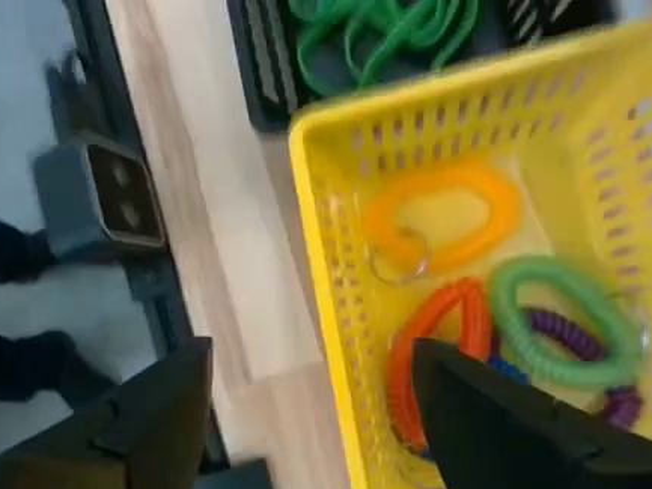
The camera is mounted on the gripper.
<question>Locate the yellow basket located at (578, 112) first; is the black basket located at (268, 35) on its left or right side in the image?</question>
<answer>left</answer>
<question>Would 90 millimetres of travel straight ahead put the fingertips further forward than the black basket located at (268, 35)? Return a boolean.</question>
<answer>false</answer>
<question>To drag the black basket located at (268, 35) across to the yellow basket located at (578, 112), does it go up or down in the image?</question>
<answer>down</answer>
